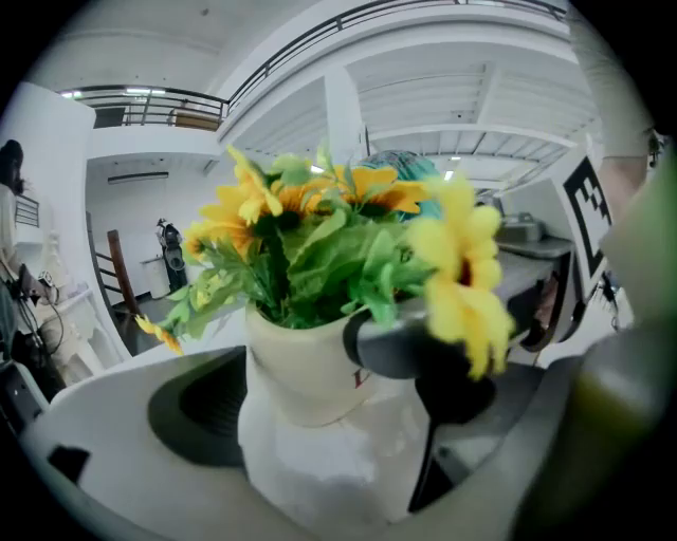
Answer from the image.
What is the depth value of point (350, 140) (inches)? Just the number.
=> 41.0
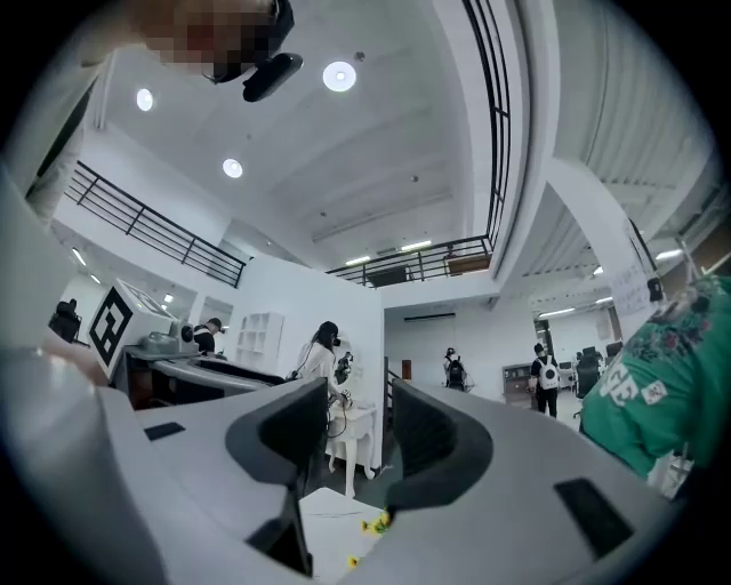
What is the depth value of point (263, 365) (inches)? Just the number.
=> 85.7
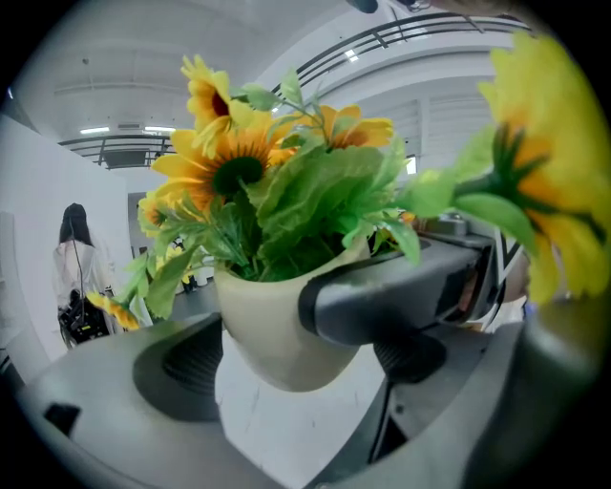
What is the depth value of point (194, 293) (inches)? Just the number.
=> 127.5
